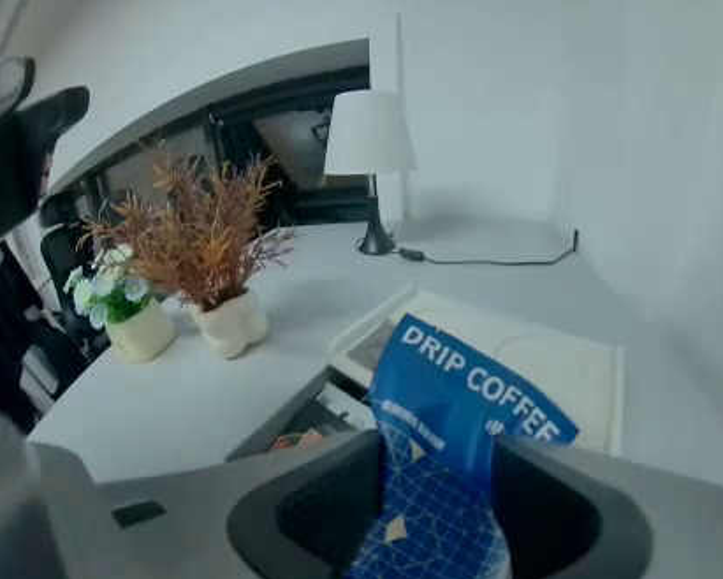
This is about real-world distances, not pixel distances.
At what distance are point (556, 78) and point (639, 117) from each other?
38.0 cm

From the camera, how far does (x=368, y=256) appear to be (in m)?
0.637

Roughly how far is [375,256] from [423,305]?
364mm

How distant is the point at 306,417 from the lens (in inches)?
8.62

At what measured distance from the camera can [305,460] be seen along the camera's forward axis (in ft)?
0.258

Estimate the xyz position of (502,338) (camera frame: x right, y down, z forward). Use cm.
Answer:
(12.4, 4.5, 21.2)

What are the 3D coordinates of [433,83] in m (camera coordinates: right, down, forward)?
(0.178, -0.619, 0.666)

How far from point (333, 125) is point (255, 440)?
56.9cm

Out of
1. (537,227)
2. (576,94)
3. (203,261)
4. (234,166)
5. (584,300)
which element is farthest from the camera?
(234,166)

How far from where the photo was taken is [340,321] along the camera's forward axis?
1.358ft

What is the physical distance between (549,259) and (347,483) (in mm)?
600

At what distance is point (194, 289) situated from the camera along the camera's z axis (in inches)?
12.71

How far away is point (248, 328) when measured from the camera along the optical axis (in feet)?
1.246

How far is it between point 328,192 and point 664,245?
5.804 ft

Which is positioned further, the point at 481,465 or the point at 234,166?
the point at 234,166

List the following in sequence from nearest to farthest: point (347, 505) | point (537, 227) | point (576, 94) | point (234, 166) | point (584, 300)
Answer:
1. point (347, 505)
2. point (584, 300)
3. point (576, 94)
4. point (537, 227)
5. point (234, 166)

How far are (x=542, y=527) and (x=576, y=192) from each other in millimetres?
751

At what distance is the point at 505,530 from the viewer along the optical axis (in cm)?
7.1

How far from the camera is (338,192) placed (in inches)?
69.23

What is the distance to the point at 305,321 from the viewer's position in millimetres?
429

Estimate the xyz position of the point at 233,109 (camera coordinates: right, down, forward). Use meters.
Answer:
(-0.656, -0.846, 1.158)

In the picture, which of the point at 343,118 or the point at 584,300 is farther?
the point at 343,118

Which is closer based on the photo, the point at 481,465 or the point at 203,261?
the point at 481,465
